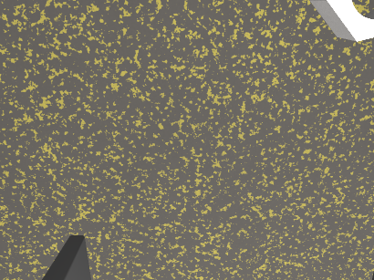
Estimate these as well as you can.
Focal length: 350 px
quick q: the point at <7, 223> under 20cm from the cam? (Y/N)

Y

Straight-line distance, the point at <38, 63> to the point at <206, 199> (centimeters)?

~7.5cm

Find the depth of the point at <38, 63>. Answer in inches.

~4.4in

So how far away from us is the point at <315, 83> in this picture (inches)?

~4.6in

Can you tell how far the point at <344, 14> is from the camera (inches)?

~3.7in

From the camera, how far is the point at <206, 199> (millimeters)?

~131mm

